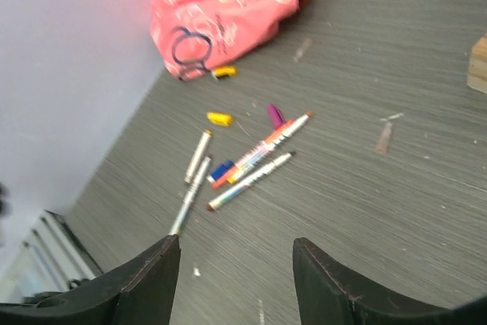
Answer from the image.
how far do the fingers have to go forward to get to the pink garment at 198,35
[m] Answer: 0.430 m
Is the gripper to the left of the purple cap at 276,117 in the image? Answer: yes
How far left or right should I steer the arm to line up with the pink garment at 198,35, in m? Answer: left by 0.060 m
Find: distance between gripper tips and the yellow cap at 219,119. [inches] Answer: 13.9 in
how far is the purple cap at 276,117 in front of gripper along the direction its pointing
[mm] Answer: 277 mm
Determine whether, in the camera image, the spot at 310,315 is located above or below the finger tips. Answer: below
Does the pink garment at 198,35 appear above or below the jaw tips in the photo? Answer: above
